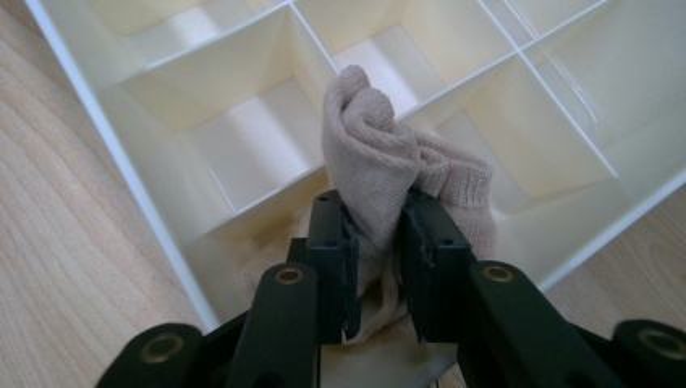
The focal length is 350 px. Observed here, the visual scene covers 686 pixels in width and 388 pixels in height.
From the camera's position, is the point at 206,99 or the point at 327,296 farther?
the point at 206,99

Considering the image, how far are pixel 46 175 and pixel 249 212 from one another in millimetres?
108

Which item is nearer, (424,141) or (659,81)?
(424,141)

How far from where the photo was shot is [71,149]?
0.157 metres

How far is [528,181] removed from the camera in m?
0.161

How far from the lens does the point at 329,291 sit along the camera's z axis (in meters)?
0.069

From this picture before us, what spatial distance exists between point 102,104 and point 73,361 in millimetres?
116

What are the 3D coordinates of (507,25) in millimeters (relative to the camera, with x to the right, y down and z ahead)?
(86, -88, 183)

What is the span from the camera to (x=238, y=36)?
4.90 inches

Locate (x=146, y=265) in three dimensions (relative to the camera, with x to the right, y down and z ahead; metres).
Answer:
(-0.084, 0.031, 0.149)

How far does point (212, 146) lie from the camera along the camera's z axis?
0.521 ft

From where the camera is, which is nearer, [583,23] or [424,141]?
[424,141]

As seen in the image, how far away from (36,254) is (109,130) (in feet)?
0.358

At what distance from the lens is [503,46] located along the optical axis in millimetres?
133

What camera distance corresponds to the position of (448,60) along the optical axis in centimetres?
16.5

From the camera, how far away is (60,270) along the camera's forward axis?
0.146 metres

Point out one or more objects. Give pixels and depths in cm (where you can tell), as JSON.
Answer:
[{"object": "white divided tray", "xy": [146, 194], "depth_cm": 7.7}, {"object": "beige sock", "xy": [381, 162]}]

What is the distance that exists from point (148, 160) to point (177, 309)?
8.0cm
